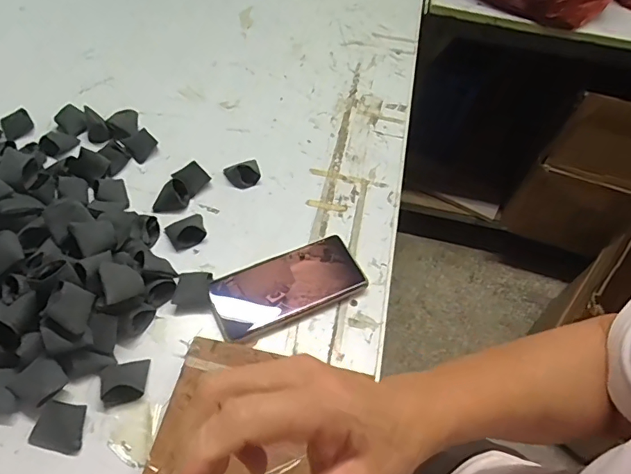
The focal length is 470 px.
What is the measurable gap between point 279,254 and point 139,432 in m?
0.22

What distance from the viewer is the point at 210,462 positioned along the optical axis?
0.18 m

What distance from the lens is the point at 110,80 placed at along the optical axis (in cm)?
70.1

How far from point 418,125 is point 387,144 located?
70.0 cm

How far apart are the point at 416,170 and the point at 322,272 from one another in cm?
105.2

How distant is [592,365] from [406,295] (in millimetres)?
1084

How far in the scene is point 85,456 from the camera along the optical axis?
398 mm

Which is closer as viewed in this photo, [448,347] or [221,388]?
[221,388]

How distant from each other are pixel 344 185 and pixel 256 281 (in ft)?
0.61

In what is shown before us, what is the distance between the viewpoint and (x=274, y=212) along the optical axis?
0.58 meters

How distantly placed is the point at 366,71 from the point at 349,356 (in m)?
0.48

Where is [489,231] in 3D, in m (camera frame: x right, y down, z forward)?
(0.515, -0.015, 1.396)

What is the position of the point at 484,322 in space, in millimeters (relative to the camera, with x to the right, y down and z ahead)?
(490, 248, 1367)

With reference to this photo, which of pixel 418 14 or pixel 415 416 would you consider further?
pixel 418 14

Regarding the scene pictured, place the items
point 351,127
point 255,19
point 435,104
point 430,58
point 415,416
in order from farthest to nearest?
1. point 435,104
2. point 430,58
3. point 255,19
4. point 351,127
5. point 415,416

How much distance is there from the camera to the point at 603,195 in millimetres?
1141

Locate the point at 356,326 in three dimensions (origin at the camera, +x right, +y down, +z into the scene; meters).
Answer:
(0.043, 0.093, 0.494)

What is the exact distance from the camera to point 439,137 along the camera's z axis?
4.434 ft

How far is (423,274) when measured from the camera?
4.740 ft

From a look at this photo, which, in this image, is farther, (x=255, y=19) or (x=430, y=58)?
(x=430, y=58)

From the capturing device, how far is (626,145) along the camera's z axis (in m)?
1.02

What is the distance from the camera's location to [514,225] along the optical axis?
1335mm

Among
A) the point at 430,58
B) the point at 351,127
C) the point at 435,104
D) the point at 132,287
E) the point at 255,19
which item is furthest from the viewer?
the point at 435,104
